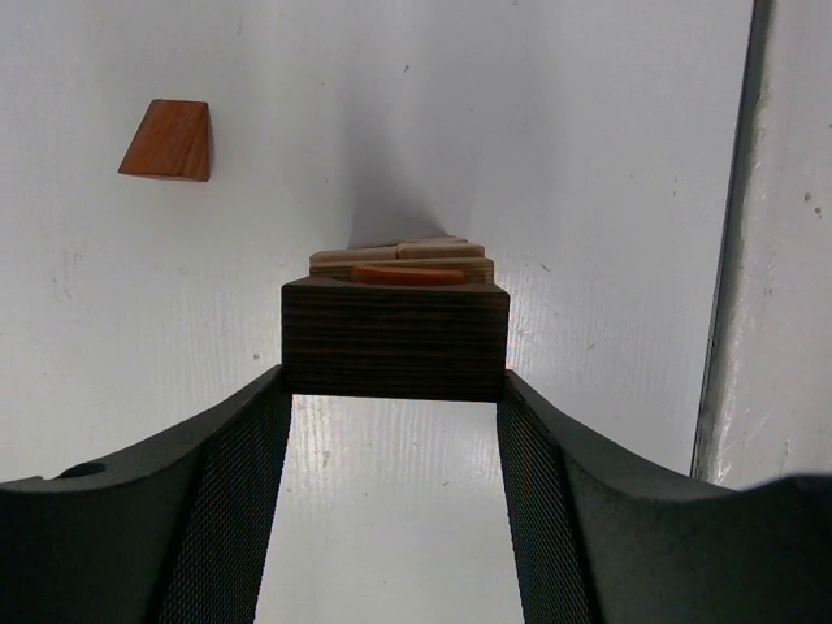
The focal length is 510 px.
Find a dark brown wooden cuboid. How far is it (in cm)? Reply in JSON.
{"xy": [356, 338], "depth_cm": 13.4}
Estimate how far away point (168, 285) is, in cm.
29.0
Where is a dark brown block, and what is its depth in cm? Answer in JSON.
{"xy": [169, 148], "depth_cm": 25.0}
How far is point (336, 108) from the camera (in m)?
0.279
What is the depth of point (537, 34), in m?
0.278
